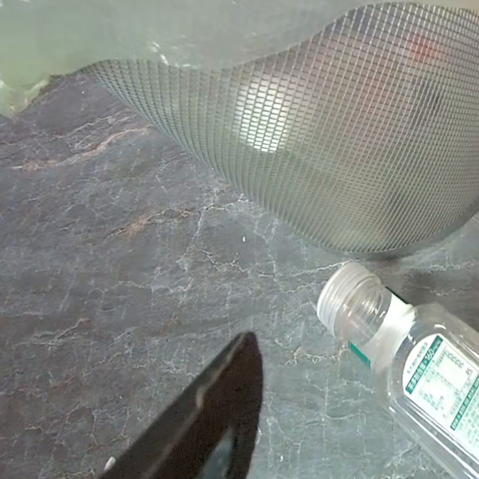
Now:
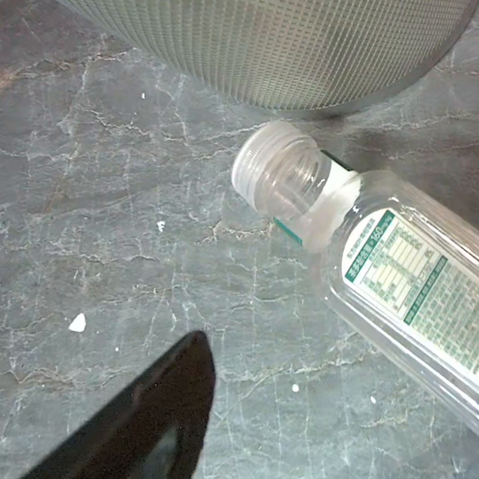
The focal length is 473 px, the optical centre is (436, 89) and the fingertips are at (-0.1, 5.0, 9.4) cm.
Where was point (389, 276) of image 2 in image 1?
[438, 389]
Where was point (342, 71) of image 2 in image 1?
[402, 222]
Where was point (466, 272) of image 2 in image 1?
out of view
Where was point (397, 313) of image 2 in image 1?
[445, 421]
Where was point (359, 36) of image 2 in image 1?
[414, 196]
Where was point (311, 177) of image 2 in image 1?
[375, 309]
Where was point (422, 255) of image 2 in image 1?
[463, 373]
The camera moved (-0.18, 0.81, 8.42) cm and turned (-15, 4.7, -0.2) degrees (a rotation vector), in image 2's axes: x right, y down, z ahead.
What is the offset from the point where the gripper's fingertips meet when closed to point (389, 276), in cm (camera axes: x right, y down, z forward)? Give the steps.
Same point in image 1: (438, 389)
Lens distortion: small, but non-square pixels can throw off triangulation
Estimated depth ≈ 18.2 cm
Right of the camera ≈ -1.8 cm
Down from the camera ≈ 6.8 cm
Offset = (right, down, depth) - fingertips = (-1.8, 6.8, 18.2) - (-0.1, 5.0, 9.4) = (-1.7, 1.8, 8.8) cm
Would the fingertips close on that exact spot? no
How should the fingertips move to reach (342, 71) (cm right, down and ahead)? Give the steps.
Same point in image 1: (402, 222)
Lens distortion: small, but non-square pixels can throw off triangulation
Estimated depth ≈ 22.9 cm
Right of the camera = (x - centre x) · depth / focal length = (342 - 436) · 22.9 / 473 = -4.6 cm
Down from the camera = (y - centre y) · depth / focal length = (71 - 89) · 22.9 / 473 = -0.9 cm
Offset = (right, down, depth) - fingertips = (-4.6, -0.9, 22.9) - (-0.1, 5.0, 9.4) = (-4.5, -5.9, 13.5) cm
Would the fingertips close on that exact spot? no
